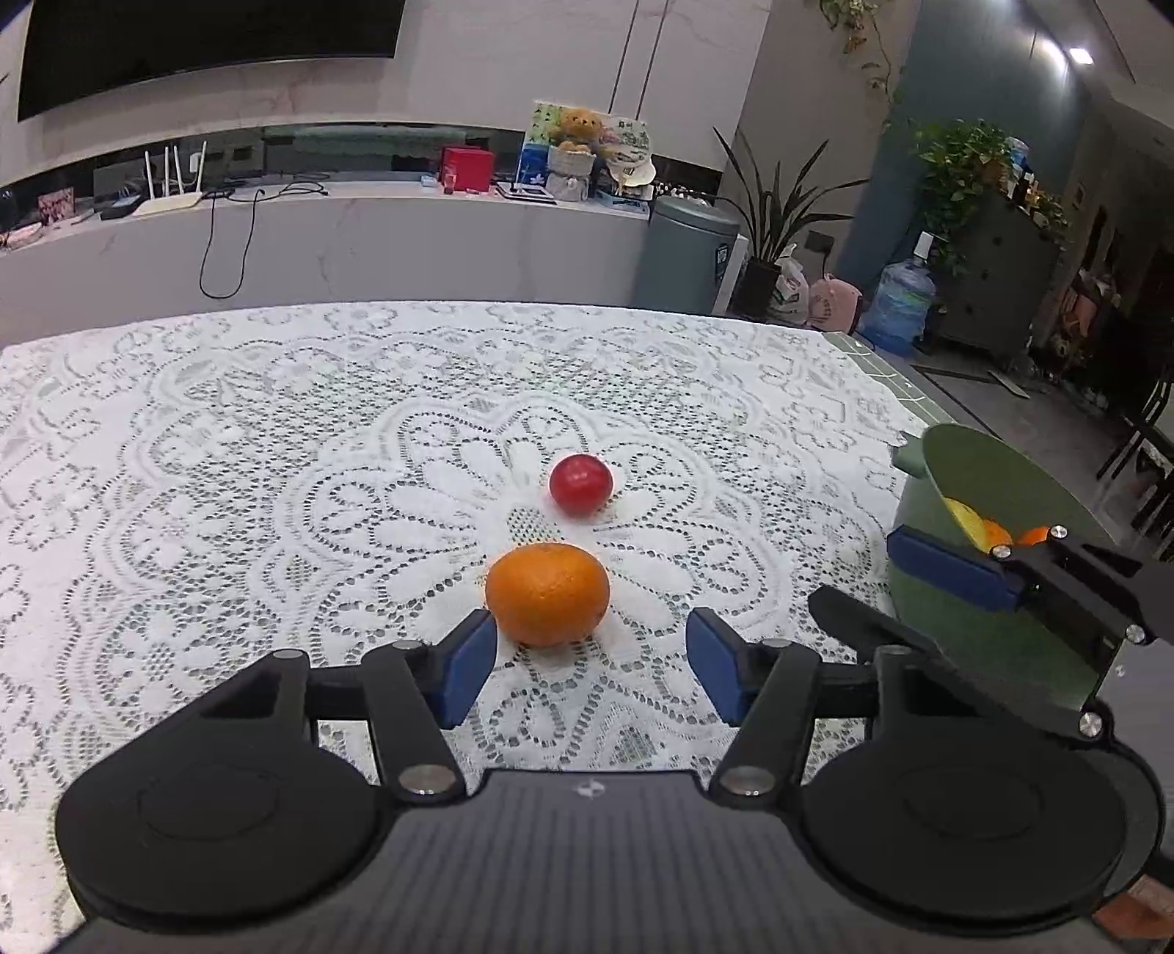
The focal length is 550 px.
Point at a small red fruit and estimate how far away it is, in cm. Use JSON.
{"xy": [580, 483], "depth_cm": 26.1}
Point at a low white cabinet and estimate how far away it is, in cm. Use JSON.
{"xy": [367, 235], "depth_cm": 124.3}
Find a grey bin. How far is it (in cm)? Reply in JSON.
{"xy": [690, 250], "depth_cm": 137.9}
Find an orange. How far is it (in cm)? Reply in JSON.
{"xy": [547, 593], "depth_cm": 19.0}
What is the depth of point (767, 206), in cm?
173.7
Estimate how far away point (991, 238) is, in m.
1.978
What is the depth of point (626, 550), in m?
0.264
